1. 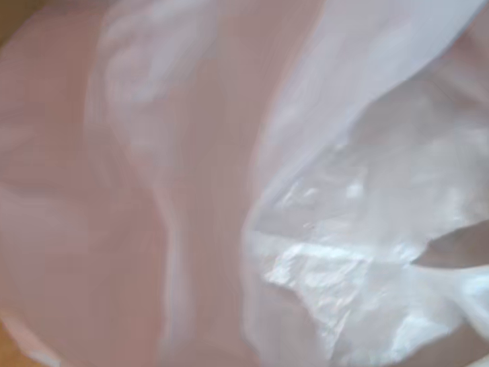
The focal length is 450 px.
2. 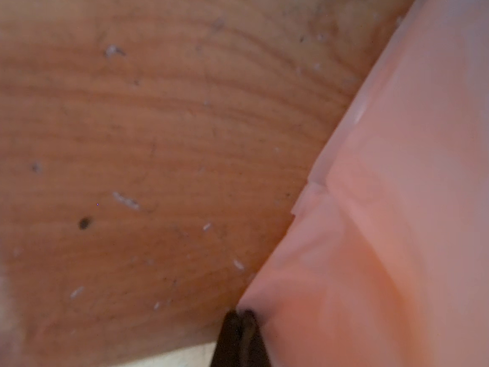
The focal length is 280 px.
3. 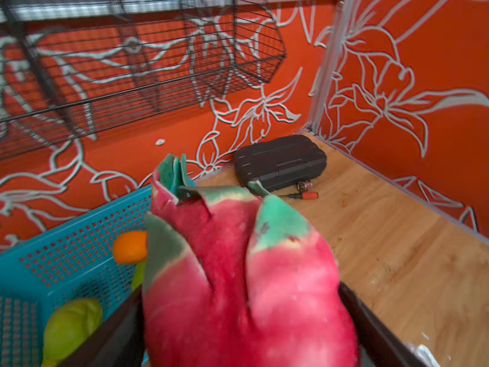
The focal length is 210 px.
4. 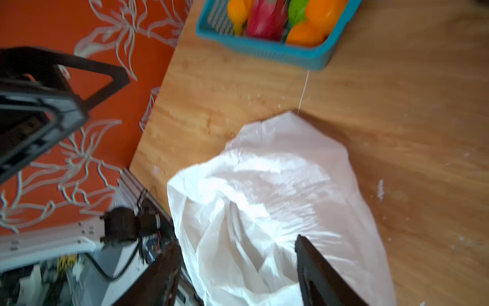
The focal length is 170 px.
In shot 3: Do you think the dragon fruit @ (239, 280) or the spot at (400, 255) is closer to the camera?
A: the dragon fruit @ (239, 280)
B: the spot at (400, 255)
A

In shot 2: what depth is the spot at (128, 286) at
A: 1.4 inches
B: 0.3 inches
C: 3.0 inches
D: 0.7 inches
C

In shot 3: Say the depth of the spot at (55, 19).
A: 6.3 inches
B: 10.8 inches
B

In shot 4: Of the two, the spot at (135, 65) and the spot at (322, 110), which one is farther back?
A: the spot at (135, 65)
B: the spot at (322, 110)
A

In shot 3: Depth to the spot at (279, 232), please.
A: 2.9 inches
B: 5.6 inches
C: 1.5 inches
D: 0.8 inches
A

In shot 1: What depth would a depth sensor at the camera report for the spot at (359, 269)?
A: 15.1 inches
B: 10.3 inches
B

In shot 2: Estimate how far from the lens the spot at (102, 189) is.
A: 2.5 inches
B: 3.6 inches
A

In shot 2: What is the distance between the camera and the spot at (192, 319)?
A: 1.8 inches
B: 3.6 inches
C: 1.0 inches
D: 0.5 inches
B

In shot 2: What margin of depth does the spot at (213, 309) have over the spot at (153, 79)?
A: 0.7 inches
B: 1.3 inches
B

